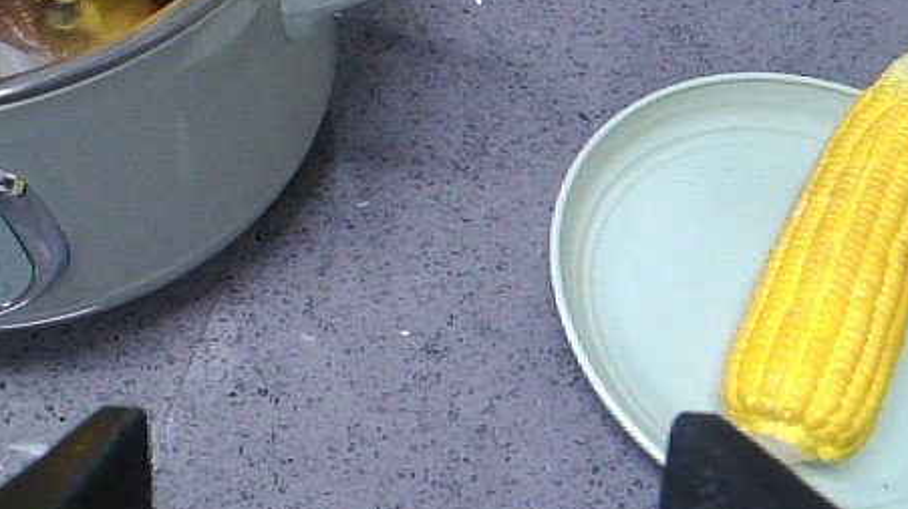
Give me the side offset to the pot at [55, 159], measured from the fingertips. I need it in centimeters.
left: 9.6 cm
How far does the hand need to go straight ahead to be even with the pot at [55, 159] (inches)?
6.4 in
